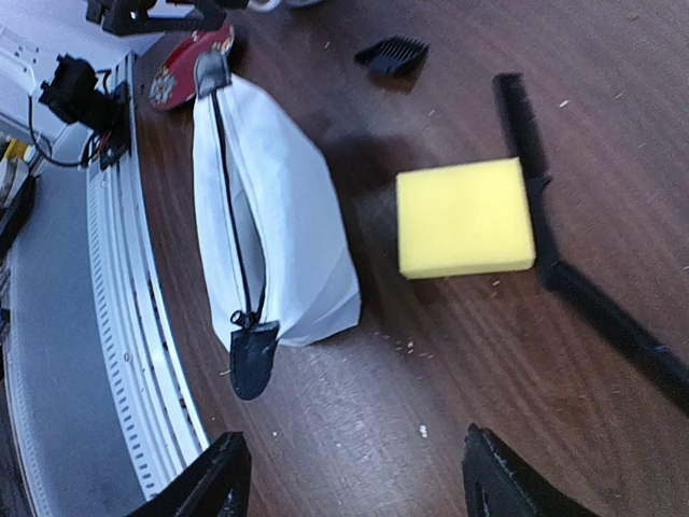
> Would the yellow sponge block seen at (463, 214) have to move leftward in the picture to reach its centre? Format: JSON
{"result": "yes"}
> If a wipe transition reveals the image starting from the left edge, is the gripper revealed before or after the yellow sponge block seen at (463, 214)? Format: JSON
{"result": "before"}
